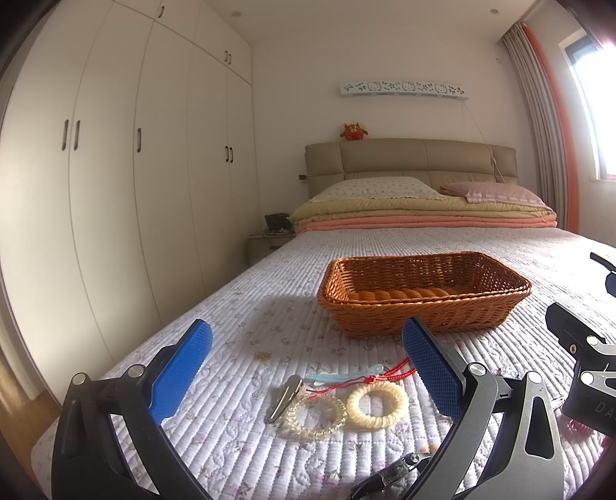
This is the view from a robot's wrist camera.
**Question:** What's the depth of pixel (263, 160) in this frame? Report lengths in inches. A rough figure will do.
**Answer:** 80 in

**Question:** How far does the camera sit from pixel (122, 350)? Report lengths in inches. A rough figure will do.
**Answer:** 29 in

**Question:** how far apart pixel (112, 263) and pixel (122, 350)
Report lengths in inches. A rough figure will do.
**Answer:** 15 in

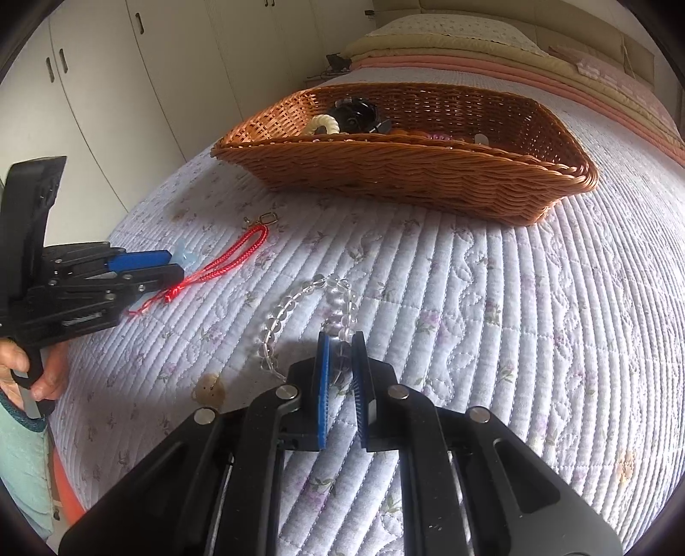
**Question:** What's the depth of pixel (124, 315) in this frame? Report lengths in inches. A rough figure will do.
**Answer:** 7 in

**Question:** How far does the camera sit from pixel (453, 111)? Report lengths in inches. A rough figure will do.
**Answer:** 9 in

**Question:** how far apart pixel (456, 232) and pixel (167, 371)
Report lengths in inches. A rough figure will do.
**Answer:** 8 in

